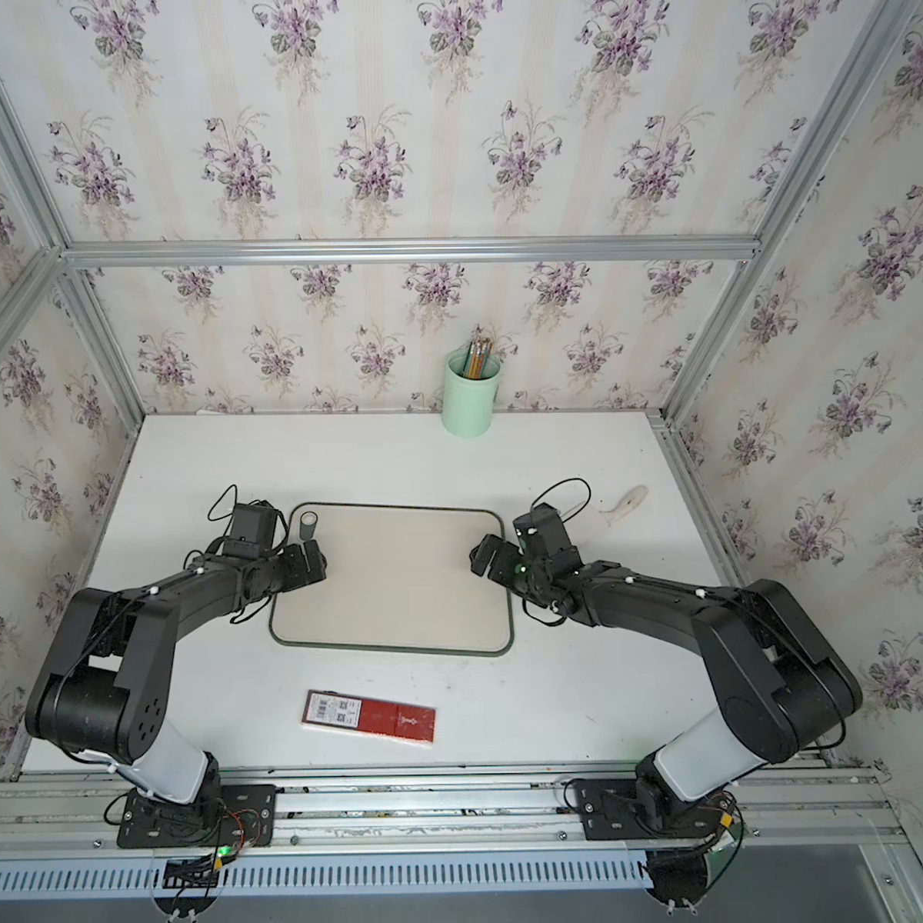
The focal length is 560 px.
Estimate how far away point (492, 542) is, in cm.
87.2
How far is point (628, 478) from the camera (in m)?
1.12
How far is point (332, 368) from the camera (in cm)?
118.9
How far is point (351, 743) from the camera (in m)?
0.81
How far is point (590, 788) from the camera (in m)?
0.76
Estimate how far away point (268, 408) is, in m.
1.25
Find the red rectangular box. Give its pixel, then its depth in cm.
(395, 719), 81.2 cm
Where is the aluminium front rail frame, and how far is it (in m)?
(530, 829), 0.738 m
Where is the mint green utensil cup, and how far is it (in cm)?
(468, 403), 114.0 cm
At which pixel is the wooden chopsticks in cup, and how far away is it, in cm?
(478, 351), 110.7 cm
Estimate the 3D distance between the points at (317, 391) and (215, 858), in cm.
84.1
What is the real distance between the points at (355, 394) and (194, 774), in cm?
80.2
